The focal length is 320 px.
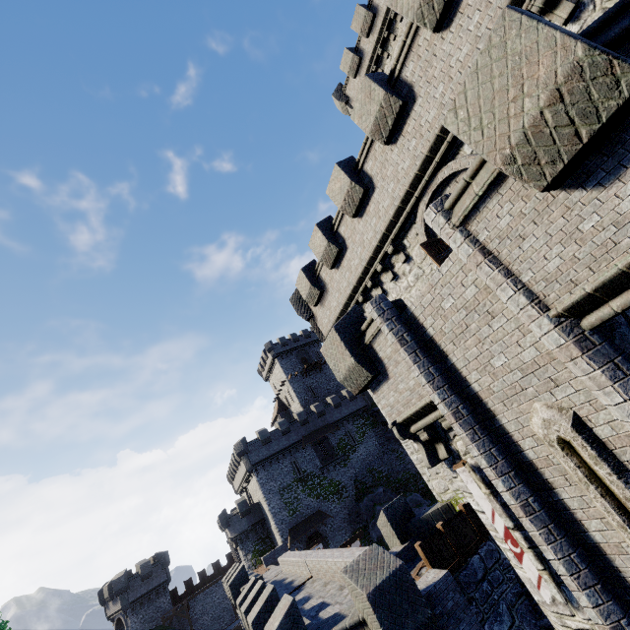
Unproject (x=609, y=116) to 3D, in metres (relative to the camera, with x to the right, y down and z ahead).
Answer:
(3.22, -2.17, 3.45)

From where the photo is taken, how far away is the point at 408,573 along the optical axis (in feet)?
27.3

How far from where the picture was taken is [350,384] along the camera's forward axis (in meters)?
9.34

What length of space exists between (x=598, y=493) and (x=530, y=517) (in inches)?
51.1

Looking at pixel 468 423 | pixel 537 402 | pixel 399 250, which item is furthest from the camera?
pixel 399 250

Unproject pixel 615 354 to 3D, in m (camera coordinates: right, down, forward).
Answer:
(4.12, 0.55, 4.32)

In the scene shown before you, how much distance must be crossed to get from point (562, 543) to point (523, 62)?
24.9ft

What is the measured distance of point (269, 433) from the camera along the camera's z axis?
141 ft

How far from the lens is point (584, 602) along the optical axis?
5.40 m

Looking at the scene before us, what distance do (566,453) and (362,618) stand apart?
6.98 meters

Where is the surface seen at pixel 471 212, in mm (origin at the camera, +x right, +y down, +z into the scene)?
(2672, -1762, 5395)

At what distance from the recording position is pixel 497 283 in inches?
206

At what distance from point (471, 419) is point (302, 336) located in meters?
55.0

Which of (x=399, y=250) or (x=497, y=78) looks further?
(x=399, y=250)

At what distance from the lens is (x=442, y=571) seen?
9227 mm

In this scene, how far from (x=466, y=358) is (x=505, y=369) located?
814 millimetres

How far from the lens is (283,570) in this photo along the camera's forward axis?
26.6 m

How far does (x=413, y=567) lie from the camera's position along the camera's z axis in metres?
12.2

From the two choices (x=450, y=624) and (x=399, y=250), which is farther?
(x=399, y=250)

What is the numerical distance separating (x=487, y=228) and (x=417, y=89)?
6.68 m

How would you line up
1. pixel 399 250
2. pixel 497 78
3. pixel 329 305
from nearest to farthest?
pixel 497 78
pixel 399 250
pixel 329 305

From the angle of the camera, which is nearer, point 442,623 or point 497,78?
point 497,78

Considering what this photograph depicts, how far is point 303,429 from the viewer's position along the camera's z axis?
148 feet
